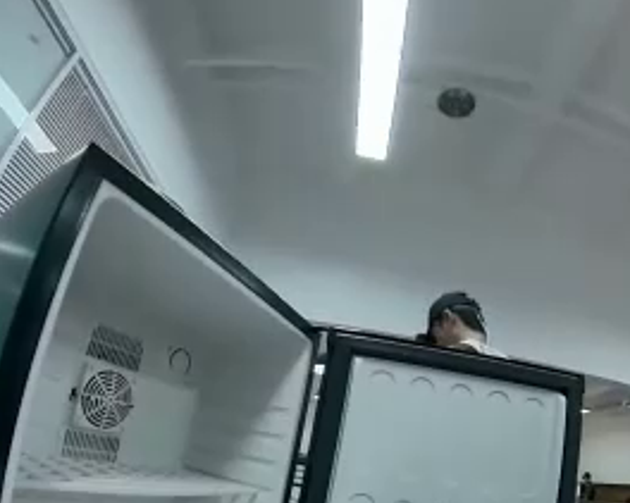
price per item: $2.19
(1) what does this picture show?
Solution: it shows an empty fridge-like cabinet with its door swung open, seen from a low tilted angle, with a person in a dark cap behind the door.
(2) depth from camera for the surface at [56, 75]
Solution: Looks like 130.9cm.
(3) What's the z-distance of the fridge at [122, 458] from the camera?
Solution: Roughly 40.1cm from the viewpoint.
(4) I'd like to know the distance between the surface at [292, 258] and the fridge at [122, 458].
Solution: That's roughly 274.7cm.
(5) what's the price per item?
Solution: the price is $2.19 per item.
(6) Can you tell how far the surface at [449, 113] is from the camera?
Solution: About 192.5cm.
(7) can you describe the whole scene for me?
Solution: the camera looks up at a tilted angle toward a dark-framed cooler with a white interior and its door open. a person wearing a dark cap is partly visible behind the door. above them is a pale ceiling with a long bright light and a round dark fixture.
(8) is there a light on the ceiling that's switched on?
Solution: yes, a long bright light is on up on the ceiling.
